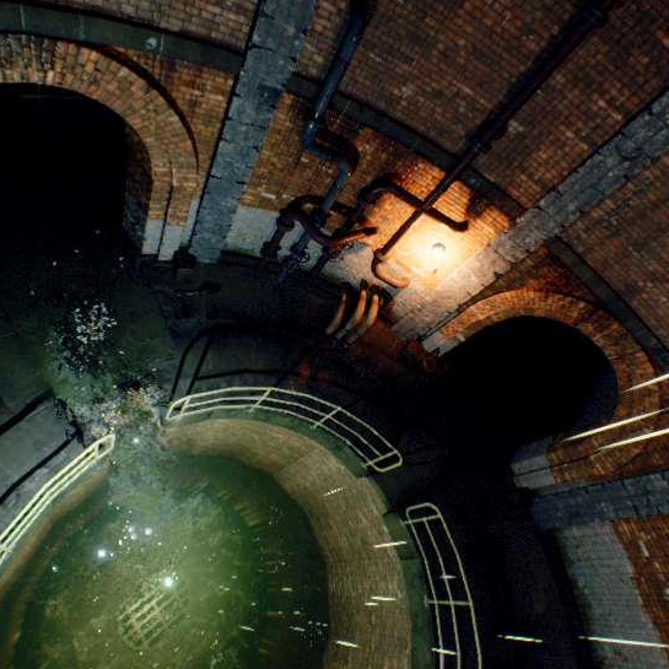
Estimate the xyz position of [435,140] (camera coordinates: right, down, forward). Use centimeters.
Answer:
(176, -340, 672)

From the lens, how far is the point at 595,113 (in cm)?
587

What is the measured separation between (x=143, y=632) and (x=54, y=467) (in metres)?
11.9

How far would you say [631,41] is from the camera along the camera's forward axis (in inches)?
203

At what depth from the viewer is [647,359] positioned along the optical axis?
23.8ft

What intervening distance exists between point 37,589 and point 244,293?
40.8 feet

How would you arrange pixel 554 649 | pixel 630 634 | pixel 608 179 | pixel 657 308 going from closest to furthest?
pixel 608 179, pixel 657 308, pixel 630 634, pixel 554 649

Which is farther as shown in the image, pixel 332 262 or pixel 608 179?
pixel 332 262

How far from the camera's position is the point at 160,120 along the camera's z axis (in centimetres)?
558

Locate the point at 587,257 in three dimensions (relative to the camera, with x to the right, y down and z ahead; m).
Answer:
(4.74, -1.46, 7.27)

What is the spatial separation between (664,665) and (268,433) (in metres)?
8.92

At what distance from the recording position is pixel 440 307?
9328 mm

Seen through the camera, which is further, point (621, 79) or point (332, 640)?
point (332, 640)

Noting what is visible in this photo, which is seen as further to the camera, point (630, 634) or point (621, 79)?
point (630, 634)

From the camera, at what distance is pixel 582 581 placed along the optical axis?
8.78 metres

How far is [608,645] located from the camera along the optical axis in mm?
8120

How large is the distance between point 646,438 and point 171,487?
51.7 feet

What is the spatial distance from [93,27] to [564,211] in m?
7.32

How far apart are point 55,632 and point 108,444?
10.9 metres

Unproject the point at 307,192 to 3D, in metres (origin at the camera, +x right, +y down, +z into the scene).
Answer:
(-0.54, -2.85, 7.71)

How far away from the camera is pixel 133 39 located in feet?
14.9

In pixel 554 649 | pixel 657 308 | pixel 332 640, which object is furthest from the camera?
pixel 332 640

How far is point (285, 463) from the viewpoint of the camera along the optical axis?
38.4 ft
